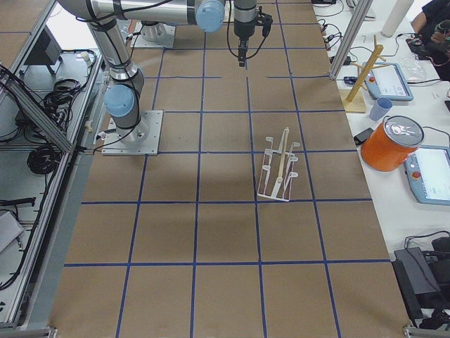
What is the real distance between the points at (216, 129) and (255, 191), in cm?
36.9
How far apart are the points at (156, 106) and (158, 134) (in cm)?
18.2
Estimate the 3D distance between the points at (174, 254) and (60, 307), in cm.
41.0
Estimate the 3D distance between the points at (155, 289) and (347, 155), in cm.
96.4
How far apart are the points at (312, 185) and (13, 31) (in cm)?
195.4
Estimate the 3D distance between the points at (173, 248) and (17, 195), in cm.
148.4
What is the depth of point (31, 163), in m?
1.87
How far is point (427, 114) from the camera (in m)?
1.38
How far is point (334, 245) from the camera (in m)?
0.97
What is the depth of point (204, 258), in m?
0.95
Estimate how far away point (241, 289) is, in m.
0.90
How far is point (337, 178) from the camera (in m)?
1.11
